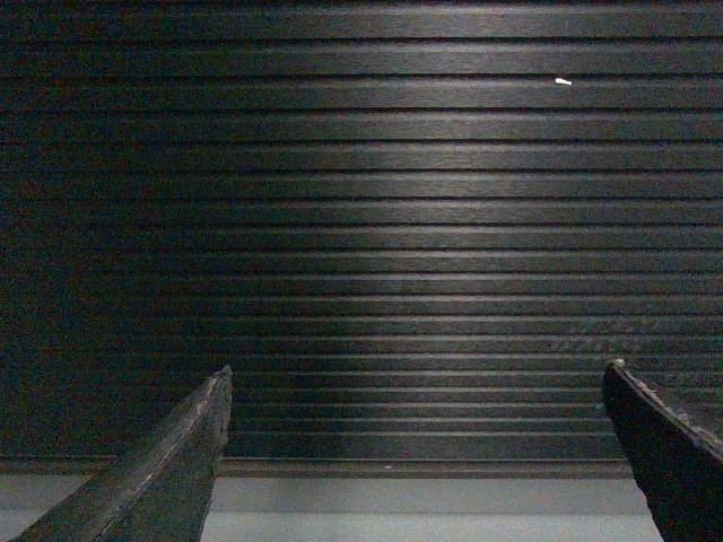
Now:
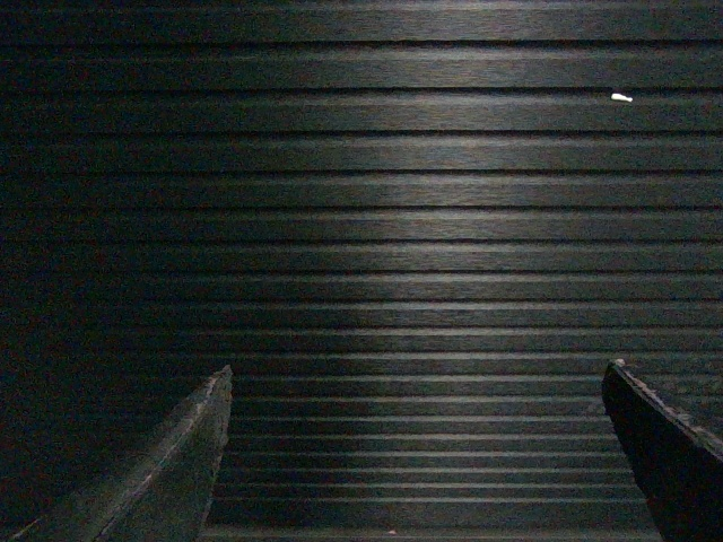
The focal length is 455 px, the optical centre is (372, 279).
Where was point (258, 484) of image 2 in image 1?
[268, 433]
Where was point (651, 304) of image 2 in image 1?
[605, 261]
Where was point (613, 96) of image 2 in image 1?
[564, 83]
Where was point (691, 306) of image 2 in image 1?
[639, 263]
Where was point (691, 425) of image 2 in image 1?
on the gripper
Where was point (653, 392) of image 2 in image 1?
on the gripper
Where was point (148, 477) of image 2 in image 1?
on the gripper
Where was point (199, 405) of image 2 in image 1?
on the gripper
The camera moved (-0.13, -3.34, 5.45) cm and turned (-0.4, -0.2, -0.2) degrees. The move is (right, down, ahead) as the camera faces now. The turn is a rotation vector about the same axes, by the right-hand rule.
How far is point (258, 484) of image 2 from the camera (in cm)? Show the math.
In image 1: (268, 433)
Lens distortion: small
With the camera's turn undone = (268, 433) rotated by (0.4, 0.2, 0.2) degrees = (269, 429)
Shift in y = 429 - 484 = -55 px
Pixels from centre = 429 - 279 = 150 px
Depth = (focal length * move down - pixels from centre * move ahead) / shift = (455 * (-3.34) - 150 * 5.45) / (-55) = (-1519.7 - 817.5) / (-55) = -2337.2 / (-55) = 42.5 cm
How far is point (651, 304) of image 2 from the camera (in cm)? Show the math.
In image 1: (605, 261)
Lens distortion: small
With the camera's turn undone = (605, 261) rotated by (0.4, 0.2, 0.2) degrees = (607, 259)
Shift in y = 259 - 304 = -45 px
Pixels from centre = 259 - 279 = -20 px
Depth = (focal length * move down - pixels from centre * move ahead) / shift = (455 * (-3.34) - (-20) * 5.45) / (-45) = (-1519.7 - (-109)) / (-45) = -1410.7 / (-45) = 31.3 cm
